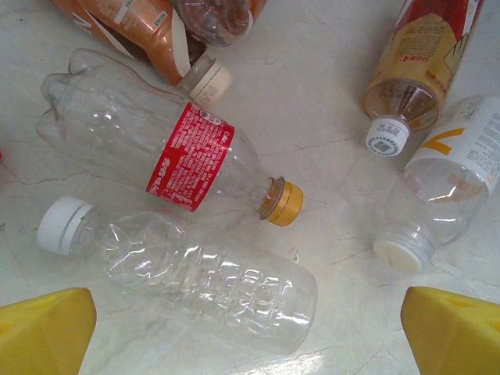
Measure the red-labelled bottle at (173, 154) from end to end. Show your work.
Physical span: about 15.8 cm
Opposite edges: (43, 82), (292, 221)
Apparent span = sqrt((292 - 43)^2 + (221 - 82)^2) = 285 px
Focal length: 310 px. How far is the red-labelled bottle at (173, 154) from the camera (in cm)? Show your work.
Depth = focal length * physical span / apparent span = 310 * 15.8 / 285 = 17.2 cm
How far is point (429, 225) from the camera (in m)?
0.231
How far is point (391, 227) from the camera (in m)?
0.230
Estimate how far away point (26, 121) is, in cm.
19.2
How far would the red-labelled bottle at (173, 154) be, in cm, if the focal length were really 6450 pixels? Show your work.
Depth = focal length * physical span / apparent span = 6450 * 15.8 / 285 = 357.6 cm
